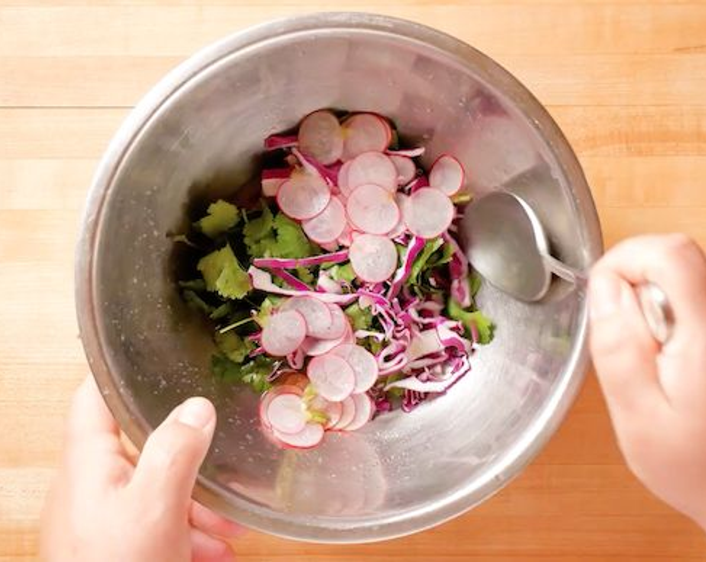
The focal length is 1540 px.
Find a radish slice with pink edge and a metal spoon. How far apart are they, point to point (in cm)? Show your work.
Radish slice with pink edge: at (321, 137), depth ≈ 80.8 cm
Metal spoon: at (531, 259), depth ≈ 78.2 cm
Difference in the image plane ≈ 12.5 cm
Depth difference = 80.8 − 78.2 = 2.6 cm
Distance = √(difference in the image plane² + depth difference²) = √(12.5² + 2.6²) = 12.8 cm
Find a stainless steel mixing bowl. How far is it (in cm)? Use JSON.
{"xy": [221, 158], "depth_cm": 78.9}
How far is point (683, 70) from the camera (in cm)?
85.3
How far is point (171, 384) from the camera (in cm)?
76.5
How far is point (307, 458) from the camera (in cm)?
78.7
